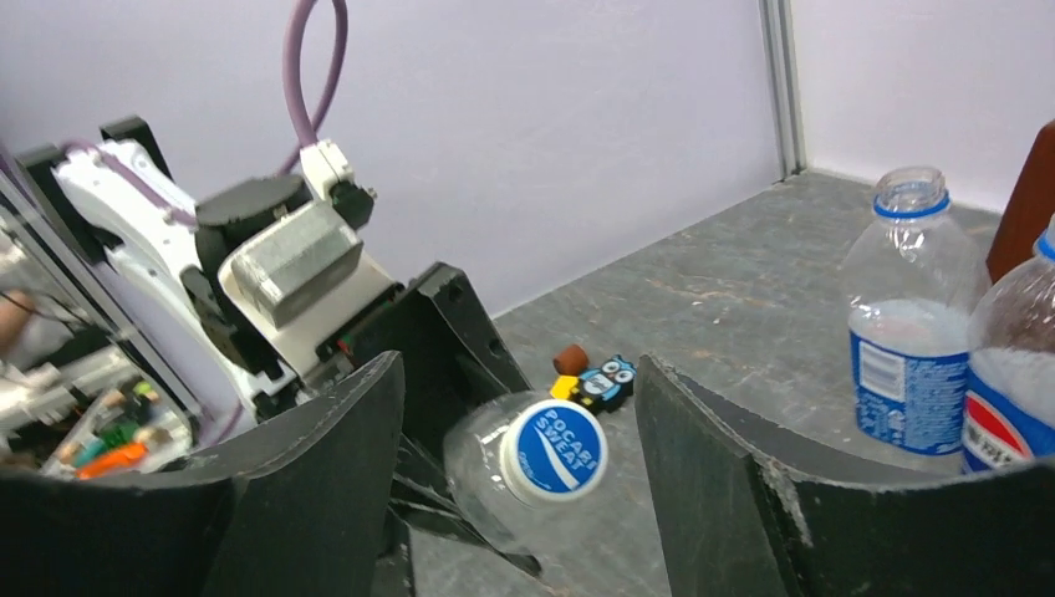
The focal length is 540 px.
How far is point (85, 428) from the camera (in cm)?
90.4
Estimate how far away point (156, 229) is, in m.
0.377
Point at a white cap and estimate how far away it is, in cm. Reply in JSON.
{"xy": [555, 444], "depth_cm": 15.3}
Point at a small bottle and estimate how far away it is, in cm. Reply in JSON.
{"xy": [1009, 425], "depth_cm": 25.0}
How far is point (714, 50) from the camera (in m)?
0.793
